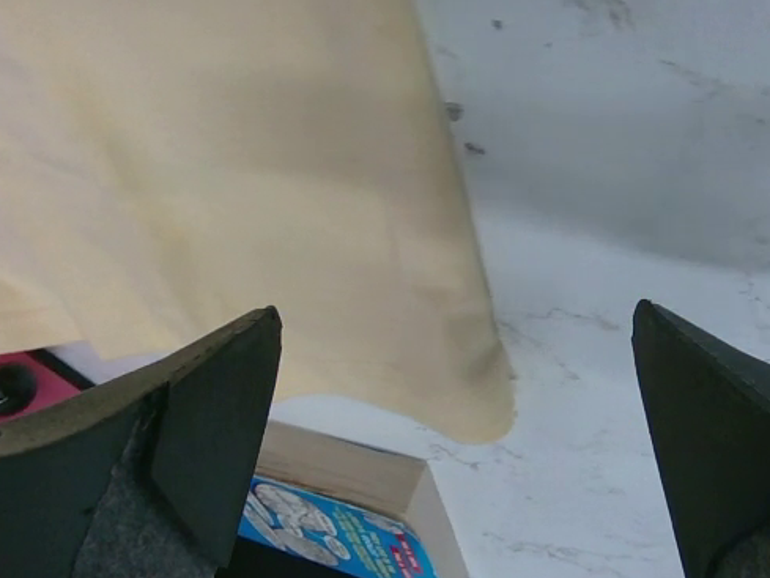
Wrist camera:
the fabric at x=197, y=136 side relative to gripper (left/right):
left
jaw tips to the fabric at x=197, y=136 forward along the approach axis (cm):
7.6
